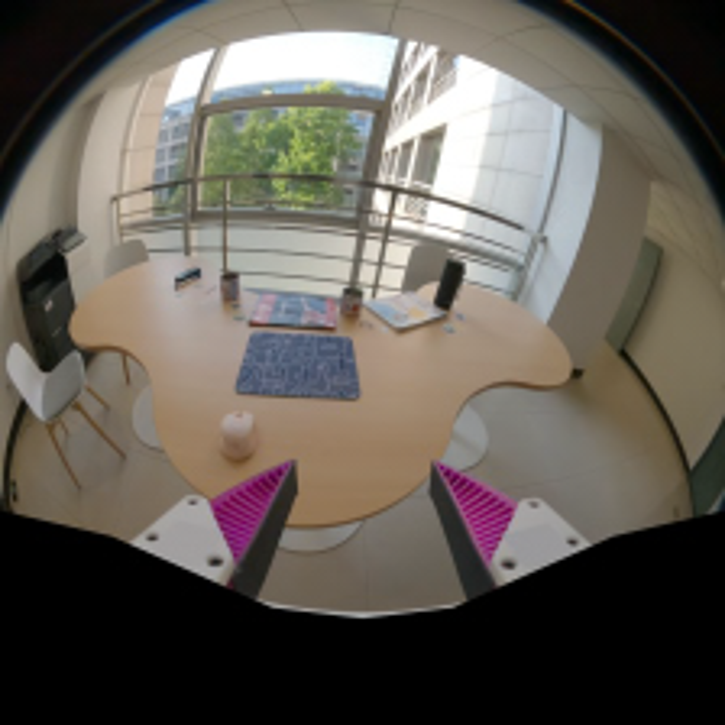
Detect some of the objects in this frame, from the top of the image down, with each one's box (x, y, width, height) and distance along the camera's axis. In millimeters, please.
- white chair: [401, 243, 88, 226]; 1510 mm
- dark cup: [220, 272, 20, 29]; 881 mm
- dark cup: [340, 288, 22, 26]; 918 mm
- colorful magazine: [249, 291, 91, 39]; 909 mm
- colorful magazine: [366, 291, 81, 39]; 1028 mm
- dark blue patterned placemat: [236, 333, 123, 65]; 706 mm
- pale pink round object: [220, 411, 36, 49]; 489 mm

